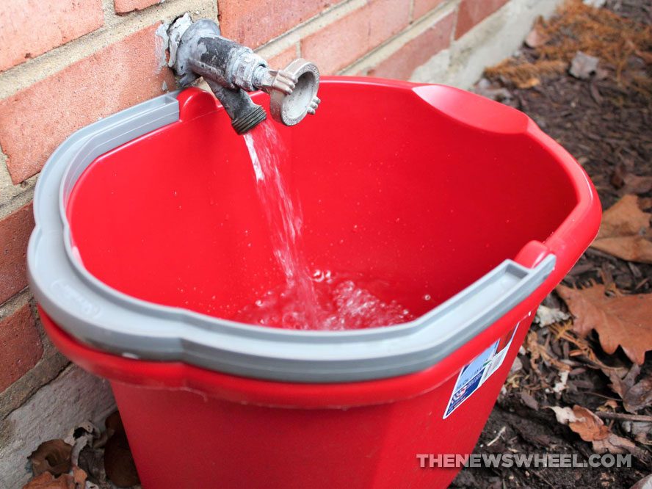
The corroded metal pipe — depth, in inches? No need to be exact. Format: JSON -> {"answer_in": 24}
